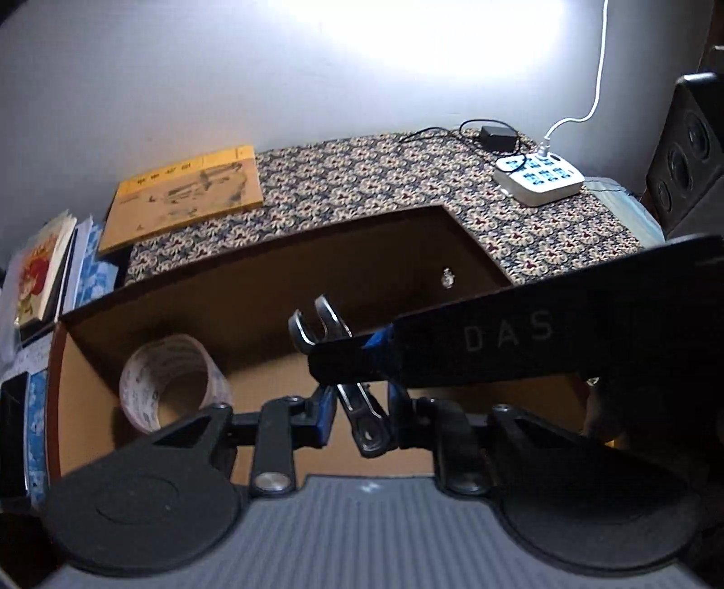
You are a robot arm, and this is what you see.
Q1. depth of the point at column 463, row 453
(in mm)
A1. 71 mm

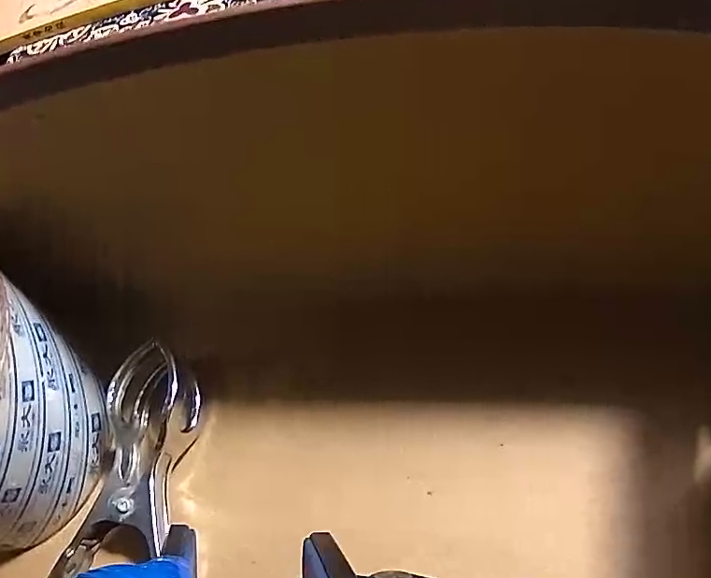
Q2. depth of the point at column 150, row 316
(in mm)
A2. 213 mm

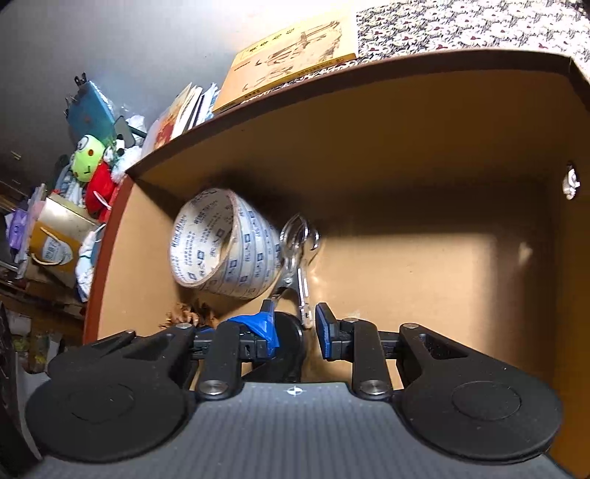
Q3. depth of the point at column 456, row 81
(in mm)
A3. 89 mm

